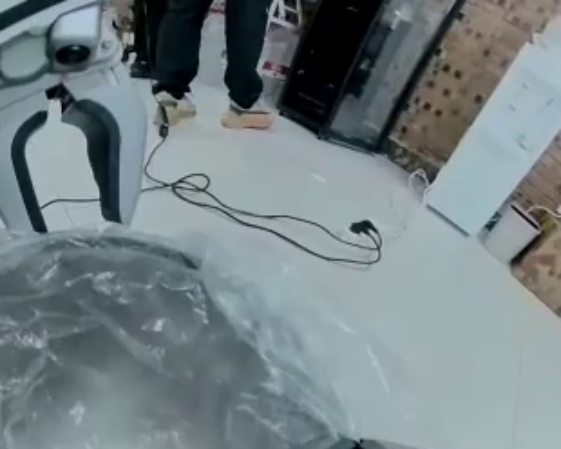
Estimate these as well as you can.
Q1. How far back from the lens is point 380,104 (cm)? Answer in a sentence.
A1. Its depth is about 145 centimeters.

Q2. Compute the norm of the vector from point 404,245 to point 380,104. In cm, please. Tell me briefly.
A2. About 97 centimeters, straight-line.

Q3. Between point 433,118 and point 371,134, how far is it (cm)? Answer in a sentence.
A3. That's roughly 37 centimeters.

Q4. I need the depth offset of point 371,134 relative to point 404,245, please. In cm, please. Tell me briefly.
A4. Estimated 71 centimeters.

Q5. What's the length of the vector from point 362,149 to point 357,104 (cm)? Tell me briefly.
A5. Around 25 centimeters, point to point.

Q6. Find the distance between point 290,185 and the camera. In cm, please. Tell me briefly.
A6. Somewhere near 96 centimeters.

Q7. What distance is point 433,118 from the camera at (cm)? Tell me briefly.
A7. Maybe 142 centimeters.

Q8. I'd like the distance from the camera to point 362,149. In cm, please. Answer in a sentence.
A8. It's 155 centimeters away.

